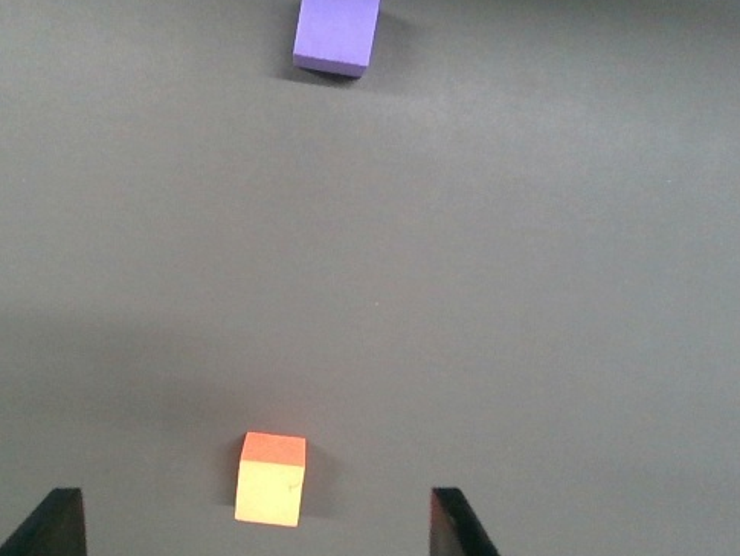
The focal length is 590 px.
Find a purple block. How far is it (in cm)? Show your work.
Pixel: (339, 11)
Edge pixels: (299, 20), (375, 33)
Size in the image = √((375 - 299)² + (33 - 20)²) = 77 px
Physical size ≈ 6.2 cm
Depth = focal length · physical size / size in the image = 590 · 6.2 / 77 = 47.5 cm
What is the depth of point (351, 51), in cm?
47.8
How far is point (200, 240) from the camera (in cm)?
56.8
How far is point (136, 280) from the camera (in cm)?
57.8
